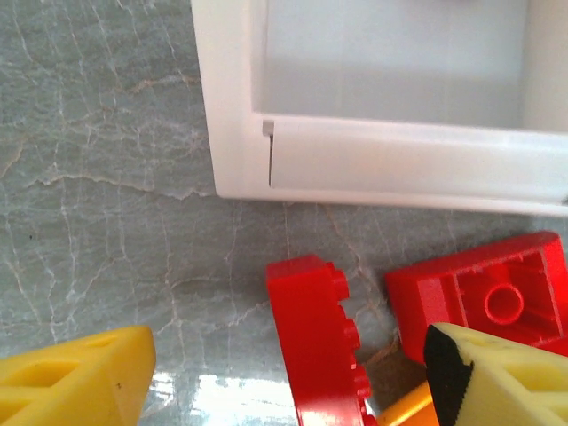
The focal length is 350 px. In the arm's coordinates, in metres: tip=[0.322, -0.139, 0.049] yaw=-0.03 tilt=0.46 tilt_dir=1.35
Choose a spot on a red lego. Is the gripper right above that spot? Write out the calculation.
Red lego: pixel (330, 386)
Spot straight below the gripper: (281, 333)
Gap right in the image ≈ 0.015 m
Gap up in the image ≈ -0.017 m
Image right, in the arm's axes = (cos(yaw), sin(yaw)) = (cos(-0.03), sin(-0.03)) = (1.000, -0.030)
Image up, in the arm's axes = (-sin(yaw), cos(yaw)) = (0.030, 1.000)
Move = gap right × image right + gap up × image up = 0.015 × (1.000, -0.030) + (-0.017) × (0.030, 1.000) = (0.014, -0.017) m
Target = tip + move = (0.322, -0.139) + (0.014, -0.017) = (0.336, -0.156) m
Distance to move = √(0.014² + (-0.017)²) = 0.022 m
Lined up (within 0.02 m)? 0.022 ≥ 0.02, so no
